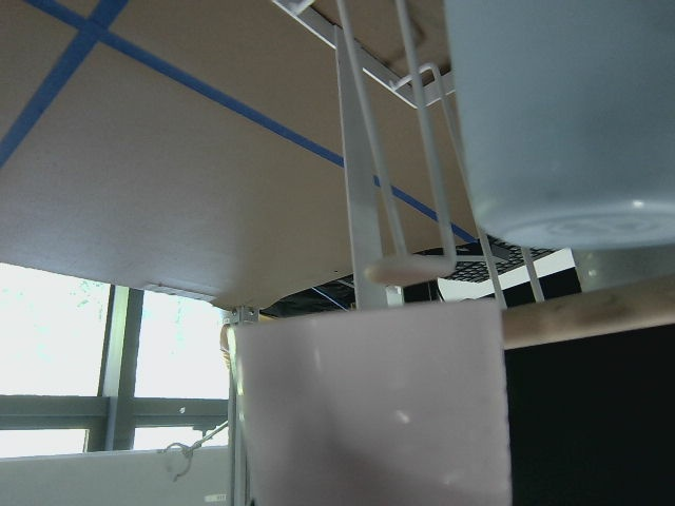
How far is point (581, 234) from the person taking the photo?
11.9cm

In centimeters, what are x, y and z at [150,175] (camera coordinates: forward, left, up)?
(38.5, 14.9, 6.0)

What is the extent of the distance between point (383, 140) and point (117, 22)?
0.184 meters

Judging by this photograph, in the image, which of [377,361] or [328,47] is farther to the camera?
[328,47]

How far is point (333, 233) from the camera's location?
510 millimetres

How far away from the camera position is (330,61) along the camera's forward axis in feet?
0.915

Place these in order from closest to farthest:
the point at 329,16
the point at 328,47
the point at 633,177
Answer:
the point at 633,177, the point at 329,16, the point at 328,47

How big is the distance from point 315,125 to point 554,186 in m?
0.256

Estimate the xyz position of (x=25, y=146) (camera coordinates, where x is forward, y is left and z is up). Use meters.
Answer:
(0.341, 0.219, 0.074)

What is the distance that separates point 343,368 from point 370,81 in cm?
23.5

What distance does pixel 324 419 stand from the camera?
0.315 feet

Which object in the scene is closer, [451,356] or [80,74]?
[451,356]

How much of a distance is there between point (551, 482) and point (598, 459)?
0.060 metres

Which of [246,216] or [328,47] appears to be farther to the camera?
[246,216]

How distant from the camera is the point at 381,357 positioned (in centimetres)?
9.4

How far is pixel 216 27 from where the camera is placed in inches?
9.94

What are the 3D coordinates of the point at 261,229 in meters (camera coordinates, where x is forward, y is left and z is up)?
(0.490, 0.078, 0.022)

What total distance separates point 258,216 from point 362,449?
1.261 feet

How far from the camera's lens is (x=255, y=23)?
0.250 meters

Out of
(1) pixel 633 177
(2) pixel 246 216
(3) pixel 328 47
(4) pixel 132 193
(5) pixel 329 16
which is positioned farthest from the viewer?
(2) pixel 246 216

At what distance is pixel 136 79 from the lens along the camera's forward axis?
0.286 m

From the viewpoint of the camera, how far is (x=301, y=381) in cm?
9.8

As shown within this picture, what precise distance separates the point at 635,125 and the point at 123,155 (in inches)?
13.58
